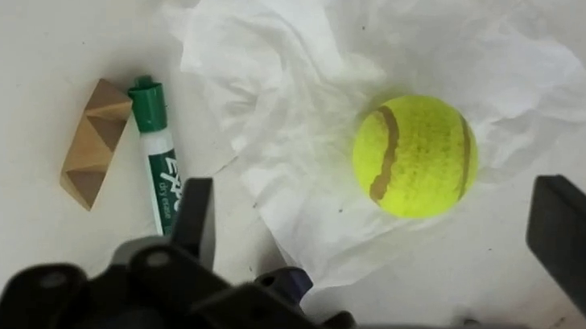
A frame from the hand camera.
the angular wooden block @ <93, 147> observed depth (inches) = 12
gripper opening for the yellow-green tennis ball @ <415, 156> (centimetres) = 6
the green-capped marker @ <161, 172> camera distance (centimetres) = 31
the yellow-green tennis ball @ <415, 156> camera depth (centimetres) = 28
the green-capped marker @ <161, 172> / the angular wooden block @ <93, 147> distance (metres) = 0.04
